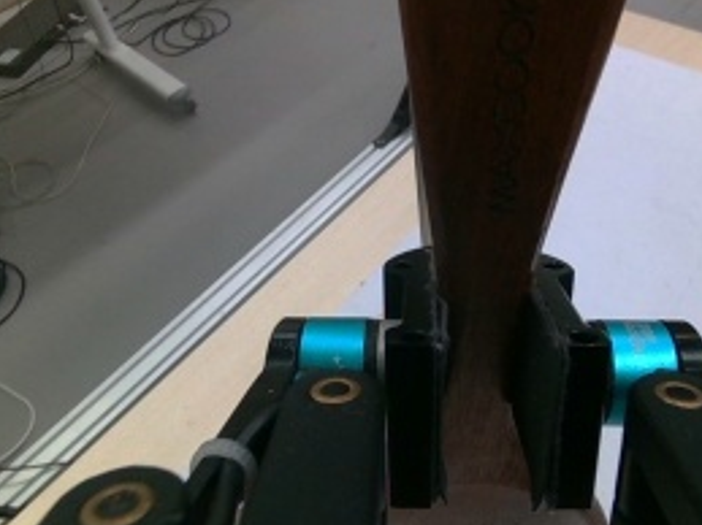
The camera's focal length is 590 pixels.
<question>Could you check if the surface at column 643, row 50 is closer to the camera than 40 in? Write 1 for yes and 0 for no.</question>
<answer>1</answer>
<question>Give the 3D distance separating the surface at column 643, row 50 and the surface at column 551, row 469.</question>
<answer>25.7 in.</answer>
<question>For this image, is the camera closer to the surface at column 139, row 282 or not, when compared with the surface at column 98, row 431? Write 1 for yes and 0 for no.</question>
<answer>0</answer>
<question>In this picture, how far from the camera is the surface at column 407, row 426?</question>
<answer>3.2 in.</answer>
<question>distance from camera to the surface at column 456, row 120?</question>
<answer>2.7 in.</answer>
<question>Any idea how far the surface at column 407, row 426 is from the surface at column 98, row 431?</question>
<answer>46.2 in.</answer>
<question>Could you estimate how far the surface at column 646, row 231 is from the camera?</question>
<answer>17.7 in.</answer>
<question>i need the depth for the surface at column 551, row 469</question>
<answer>3.2 in.</answer>
